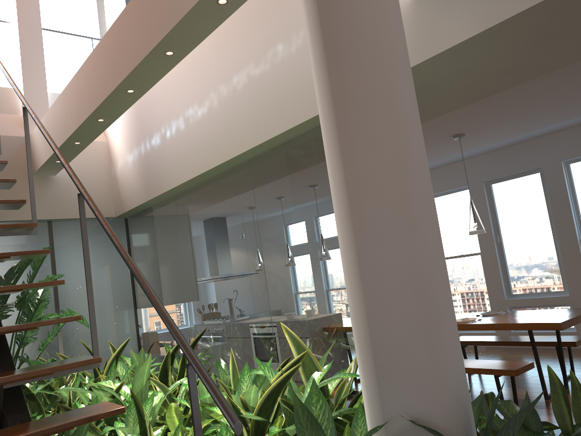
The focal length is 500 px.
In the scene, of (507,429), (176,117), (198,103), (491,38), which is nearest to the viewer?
(507,429)

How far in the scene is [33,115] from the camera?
2611 millimetres

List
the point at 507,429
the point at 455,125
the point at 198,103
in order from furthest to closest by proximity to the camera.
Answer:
1. the point at 455,125
2. the point at 198,103
3. the point at 507,429

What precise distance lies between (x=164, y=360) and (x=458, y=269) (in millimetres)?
5487

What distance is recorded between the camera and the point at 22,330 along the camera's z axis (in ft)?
6.46

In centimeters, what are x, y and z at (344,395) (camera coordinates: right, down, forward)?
(27, 89, 252)

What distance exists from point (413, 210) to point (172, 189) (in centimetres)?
313

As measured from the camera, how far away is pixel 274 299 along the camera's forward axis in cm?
347

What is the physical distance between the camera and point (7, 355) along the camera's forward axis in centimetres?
198

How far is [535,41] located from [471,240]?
557 centimetres

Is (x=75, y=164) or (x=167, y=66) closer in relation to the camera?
(x=167, y=66)

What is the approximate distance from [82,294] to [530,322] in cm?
421

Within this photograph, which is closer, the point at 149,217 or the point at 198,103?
the point at 198,103

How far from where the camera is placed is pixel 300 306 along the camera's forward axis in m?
3.26

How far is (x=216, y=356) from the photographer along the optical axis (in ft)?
13.4

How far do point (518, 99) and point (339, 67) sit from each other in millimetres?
3021

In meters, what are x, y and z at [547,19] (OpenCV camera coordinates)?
(1.05, -0.81, 2.06)

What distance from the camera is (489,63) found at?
2456 millimetres

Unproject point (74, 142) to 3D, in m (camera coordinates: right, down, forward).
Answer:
(-1.75, -0.61, 4.07)

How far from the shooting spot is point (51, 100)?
17.4 feet

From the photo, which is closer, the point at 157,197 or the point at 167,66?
the point at 167,66

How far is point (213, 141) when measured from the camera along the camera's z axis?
3.74 meters

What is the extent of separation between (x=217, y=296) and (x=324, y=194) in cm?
150
